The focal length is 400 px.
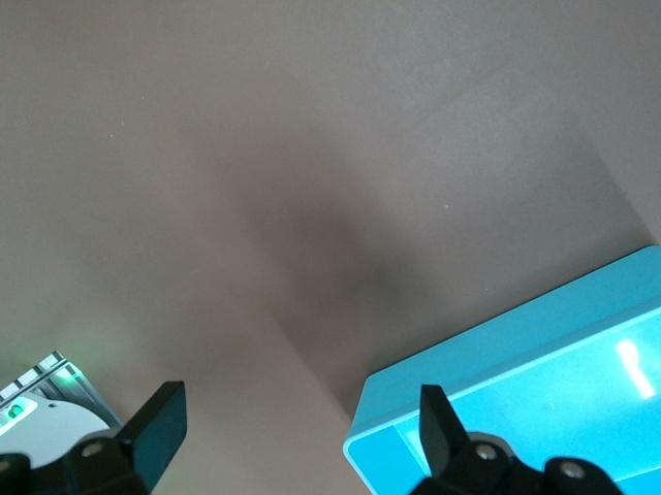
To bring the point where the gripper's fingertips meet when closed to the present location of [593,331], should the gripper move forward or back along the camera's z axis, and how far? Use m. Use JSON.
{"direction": "forward", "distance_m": 0.113}

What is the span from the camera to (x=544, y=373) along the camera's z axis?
1.278ft

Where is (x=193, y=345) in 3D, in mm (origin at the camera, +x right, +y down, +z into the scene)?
(-156, 108, 445)

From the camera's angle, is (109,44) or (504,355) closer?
(504,355)

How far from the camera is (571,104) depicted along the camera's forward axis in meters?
0.33

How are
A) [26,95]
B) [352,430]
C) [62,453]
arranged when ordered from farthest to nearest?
[62,453], [26,95], [352,430]

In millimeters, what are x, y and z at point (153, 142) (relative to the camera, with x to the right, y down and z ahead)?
(-175, -104, 388)

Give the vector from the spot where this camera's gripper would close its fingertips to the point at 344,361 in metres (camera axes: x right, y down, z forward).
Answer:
(0.023, 0.059, 0.258)

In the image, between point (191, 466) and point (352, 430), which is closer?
point (352, 430)

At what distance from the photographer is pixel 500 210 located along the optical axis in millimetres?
358

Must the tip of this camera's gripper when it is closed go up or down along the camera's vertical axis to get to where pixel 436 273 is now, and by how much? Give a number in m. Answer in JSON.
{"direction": "up", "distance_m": 0.036}

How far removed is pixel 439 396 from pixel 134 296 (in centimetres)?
39.7

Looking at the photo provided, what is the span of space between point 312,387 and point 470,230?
0.771ft

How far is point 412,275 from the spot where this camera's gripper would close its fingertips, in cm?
24.1

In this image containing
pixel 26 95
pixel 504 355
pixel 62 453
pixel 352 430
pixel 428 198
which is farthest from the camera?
pixel 62 453

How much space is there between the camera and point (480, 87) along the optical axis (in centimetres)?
33.3

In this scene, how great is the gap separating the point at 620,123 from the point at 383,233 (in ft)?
0.70

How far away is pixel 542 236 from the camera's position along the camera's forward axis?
1.176 feet

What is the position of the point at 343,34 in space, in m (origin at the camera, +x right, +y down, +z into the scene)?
(0.009, -0.183, 0.338)

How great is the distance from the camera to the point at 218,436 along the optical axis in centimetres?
47.5

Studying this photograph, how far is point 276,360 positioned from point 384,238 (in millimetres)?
180

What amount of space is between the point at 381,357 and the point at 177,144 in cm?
29.5

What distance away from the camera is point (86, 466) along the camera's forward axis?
0.10 metres

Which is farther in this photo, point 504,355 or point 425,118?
point 425,118

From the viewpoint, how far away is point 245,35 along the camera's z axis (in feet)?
1.15

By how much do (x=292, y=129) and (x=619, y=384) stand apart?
1.293 feet

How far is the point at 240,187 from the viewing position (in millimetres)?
387
